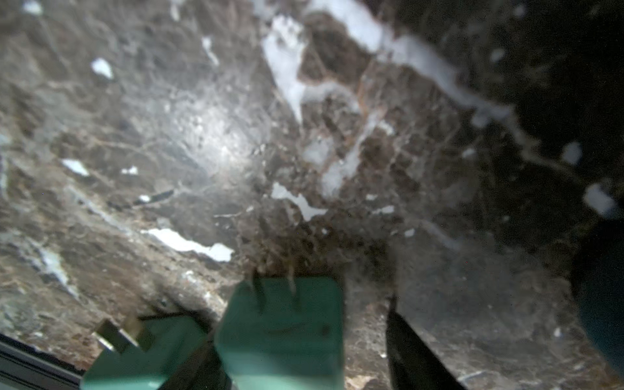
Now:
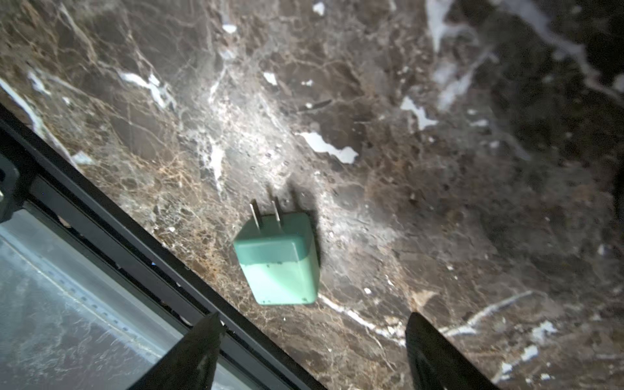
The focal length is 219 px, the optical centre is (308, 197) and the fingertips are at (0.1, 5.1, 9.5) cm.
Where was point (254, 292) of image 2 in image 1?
out of view
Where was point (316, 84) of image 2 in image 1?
[144, 171]
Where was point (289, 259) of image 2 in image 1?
out of view
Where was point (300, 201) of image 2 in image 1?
[180, 302]
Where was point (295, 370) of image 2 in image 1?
out of view
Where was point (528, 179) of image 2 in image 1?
[459, 268]
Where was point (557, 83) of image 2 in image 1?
[482, 158]
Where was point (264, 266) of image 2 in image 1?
out of view
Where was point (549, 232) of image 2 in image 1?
[494, 319]
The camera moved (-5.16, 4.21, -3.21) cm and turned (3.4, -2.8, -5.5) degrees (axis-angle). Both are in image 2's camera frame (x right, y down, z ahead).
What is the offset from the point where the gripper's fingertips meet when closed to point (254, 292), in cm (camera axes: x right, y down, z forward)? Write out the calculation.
In image 1: out of view, so can't triangulate
Depth by eye ~ 12.8 cm
Right of the camera ~ -3.2 cm
Down from the camera ~ 5.2 cm
Offset = (right, down, depth) - fingertips = (-3.2, 5.2, 12.8) - (0.1, 5.1, 9.5) = (-3.3, 0.1, 3.3) cm
Between the fingers? no
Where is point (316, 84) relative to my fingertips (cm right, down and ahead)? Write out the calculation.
In image 1: (144, 171)
Lens distortion: small
With the camera's turn undone = (144, 171) rotated by (-3.4, 2.8, 5.5) degrees = (164, 170)
Disparity in x = 164 - 316 = -152 px
Pixels from centre = 164 - 308 = -144 px
Depth = (focal length * move right - pixels from centre * move ahead) / disparity = (219 * (-5.16) - (-144) * (-3.21)) / (-152) = (-1130.04 - 462.24) / (-152) = -1592.28 / (-152) = 10.5 cm
Right of the camera ~ 0.4 cm
Down from the camera ~ -5.1 cm
Offset = (right, down, depth) - fingertips = (0.4, -5.1, 10.5) - (0.1, 5.1, 9.5) = (0.3, -10.2, 1.0) cm
Between the fingers? no
